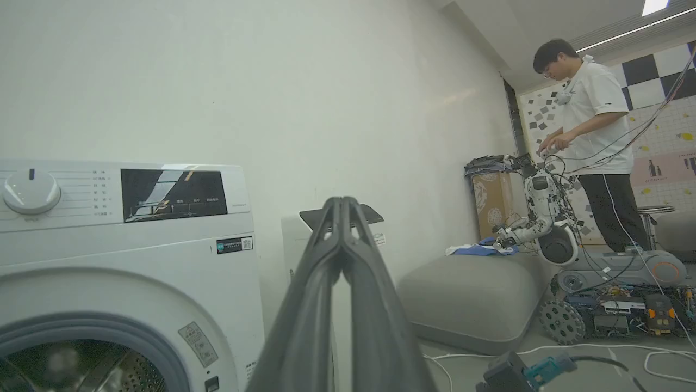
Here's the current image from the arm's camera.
distance from camera to the grey cushion at (x=467, y=294): 115 cm
farther object (the spot at pixel (x=411, y=236) | the spot at pixel (x=331, y=134)): The spot at pixel (x=411, y=236)
the spot at pixel (x=250, y=157) distance from viewpoint: 94 cm
